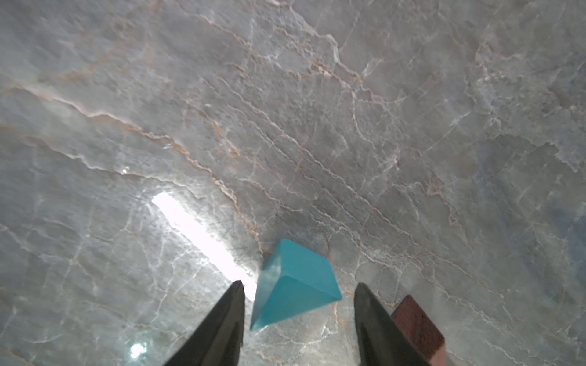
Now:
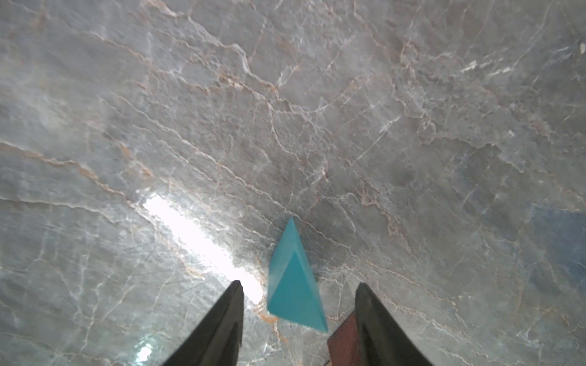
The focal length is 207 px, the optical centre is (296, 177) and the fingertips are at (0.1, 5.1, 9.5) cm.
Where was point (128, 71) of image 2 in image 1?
[230, 54]
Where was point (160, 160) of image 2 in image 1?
[248, 140]
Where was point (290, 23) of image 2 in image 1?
[380, 18]
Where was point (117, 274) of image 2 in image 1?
[194, 249]
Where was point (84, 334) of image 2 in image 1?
[156, 306]
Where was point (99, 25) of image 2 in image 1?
[209, 9]
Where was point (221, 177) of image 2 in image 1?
[301, 160]
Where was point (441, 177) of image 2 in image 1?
[502, 172]
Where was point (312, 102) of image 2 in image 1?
[392, 93]
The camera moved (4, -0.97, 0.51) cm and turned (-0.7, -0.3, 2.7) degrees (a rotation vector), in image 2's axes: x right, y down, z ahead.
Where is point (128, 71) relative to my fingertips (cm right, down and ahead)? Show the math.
Same point in image 1: (230, 54)
Lens distortion: small
Corrected for the turn = (230, 54) rotated by (0.7, 0.3, -2.7) degrees = (225, 54)
Parallax in x = 225 - 128 = 97 px
Pixels from centre = 225 - 296 = -71 px
Depth = (focal length * move right - pixels from centre * move ahead) / parallax = (207 * 4 - (-71) * 0.51) / 97 = (828 - (-36.21)) / 97 = 864.21 / 97 = 8.9 cm
Right of the camera: about -7.3 cm
Down from the camera: about -4.3 cm
From the fingertips = (right, down, depth) - fingertips = (-7.3, -4.3, 8.9) - (0.1, 5.1, 9.5) = (-7.4, -9.4, -0.6) cm
If I closed now, would that point be between the fingertips? no
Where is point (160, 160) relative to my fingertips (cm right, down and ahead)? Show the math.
Same point in image 1: (248, 140)
Lens distortion: small
Corrected for the turn = (248, 140) rotated by (0.7, 0.3, -2.7) degrees = (247, 140)
Parallax in x = 247 - 160 = 87 px
Pixels from centre = 247 - 296 = -49 px
Depth = (focal length * move right - pixels from centre * move ahead) / parallax = (207 * 4 - (-49) * 0.51) / 87 = (828 - (-24.99)) / 87 = 852.99 / 87 = 9.8 cm
Right of the camera = (x - centre x) * depth / focal length = (160 - 296) * 9.8 / 207 = -6.4 cm
Down from the camera = (y - centre y) * depth / focal length = (160 - 177) * 9.8 / 207 = -0.8 cm
From the fingertips = (right, down, depth) - fingertips = (-6.4, -0.8, 9.8) - (0.1, 5.1, 9.5) = (-6.5, -5.9, 0.3) cm
If I closed now, would that point be between the fingertips? no
